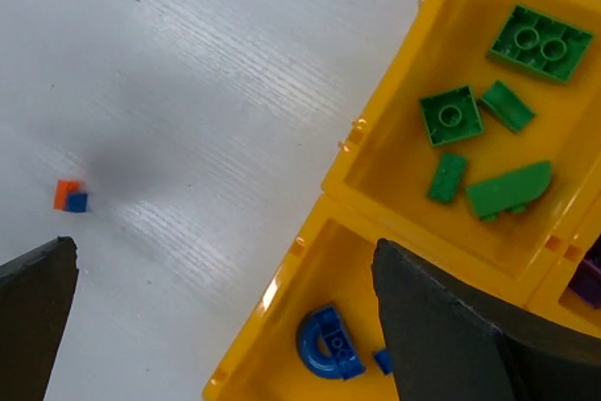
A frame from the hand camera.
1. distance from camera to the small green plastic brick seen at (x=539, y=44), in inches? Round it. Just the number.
12
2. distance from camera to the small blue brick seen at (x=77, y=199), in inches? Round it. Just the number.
16
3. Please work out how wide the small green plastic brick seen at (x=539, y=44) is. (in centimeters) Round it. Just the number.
3
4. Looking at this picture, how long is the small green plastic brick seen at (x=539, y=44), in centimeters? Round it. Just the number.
5
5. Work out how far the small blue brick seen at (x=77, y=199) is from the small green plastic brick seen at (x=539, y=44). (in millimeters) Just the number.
344
